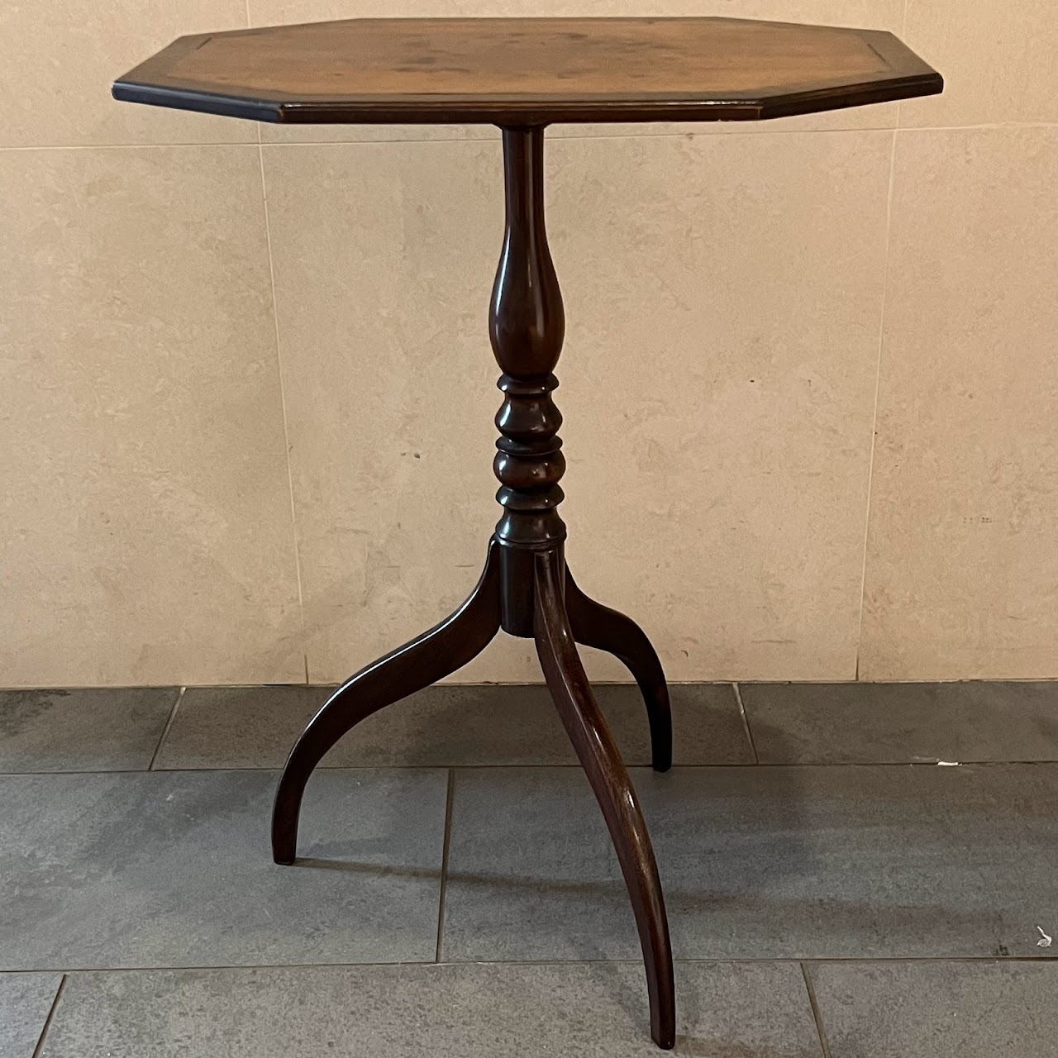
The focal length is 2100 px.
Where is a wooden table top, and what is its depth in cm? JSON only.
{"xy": [532, 69], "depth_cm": 163.6}
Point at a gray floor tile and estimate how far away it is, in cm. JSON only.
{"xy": [440, 726], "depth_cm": 221.6}
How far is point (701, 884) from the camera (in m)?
1.955
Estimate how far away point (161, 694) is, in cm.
229.0
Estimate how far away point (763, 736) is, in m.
2.190
